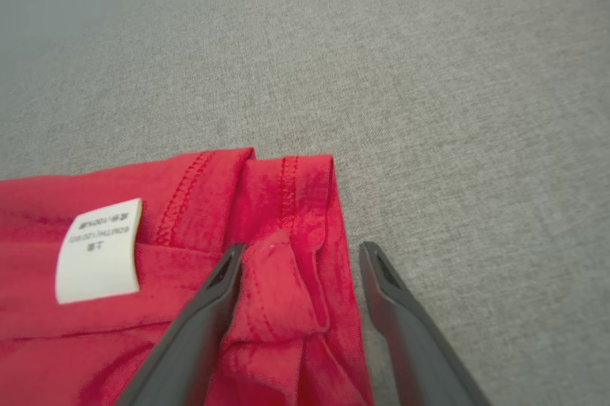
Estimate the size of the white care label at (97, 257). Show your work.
Physical size ≈ 2.9 cm
Edges: (96, 298), (99, 208)
Size in the image = sqrt((99 - 96)^2 + (298 - 208)^2) = 90 px
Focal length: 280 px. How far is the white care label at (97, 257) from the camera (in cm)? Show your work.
Distance = focal length * physical size / size in the image = 280 * 2.9 / 90 = 9.0 cm
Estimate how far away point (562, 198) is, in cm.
9.1
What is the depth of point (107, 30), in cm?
20.8
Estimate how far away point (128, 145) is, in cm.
13.3
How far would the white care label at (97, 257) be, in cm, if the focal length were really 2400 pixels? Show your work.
Distance = focal length * physical size / size in the image = 2400 * 2.9 / 90 = 77.3 cm
